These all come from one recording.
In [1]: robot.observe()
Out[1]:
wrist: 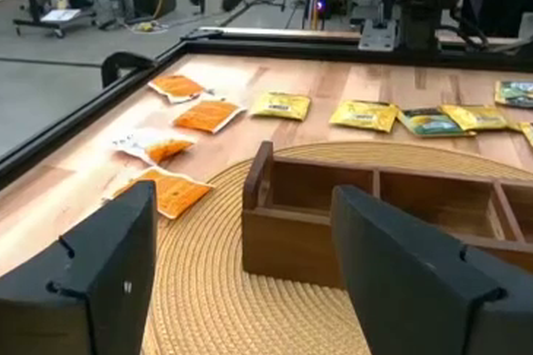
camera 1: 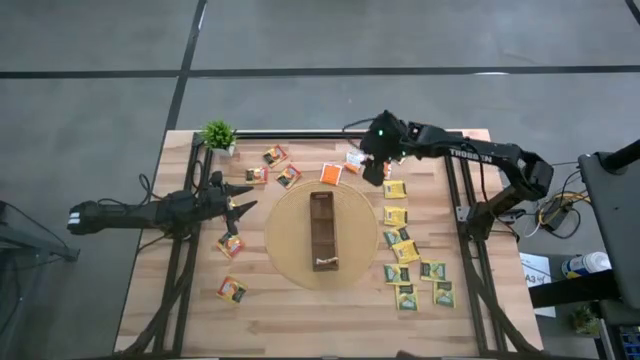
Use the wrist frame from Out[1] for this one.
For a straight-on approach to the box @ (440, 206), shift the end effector 0.15m right and 0.11m down.
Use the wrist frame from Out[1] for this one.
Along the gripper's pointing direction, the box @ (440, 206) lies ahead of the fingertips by 0.19m.
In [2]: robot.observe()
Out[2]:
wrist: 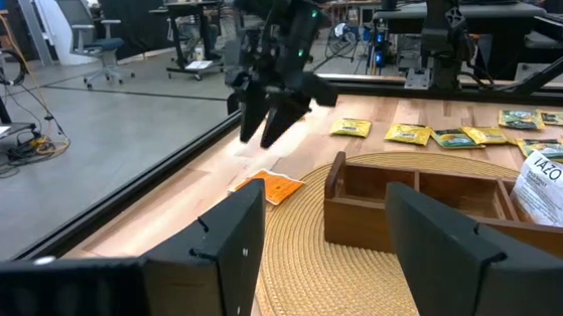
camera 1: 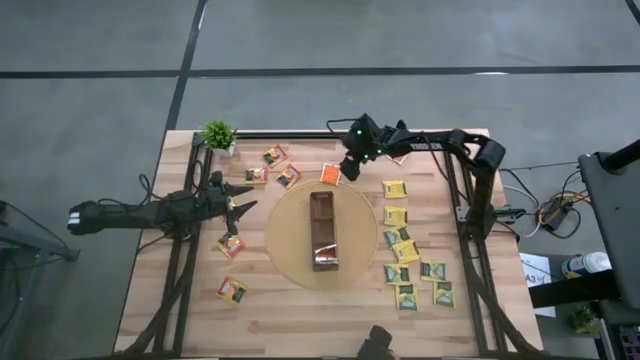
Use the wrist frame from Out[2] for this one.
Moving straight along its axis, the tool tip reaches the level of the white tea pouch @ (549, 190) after 0.14m.
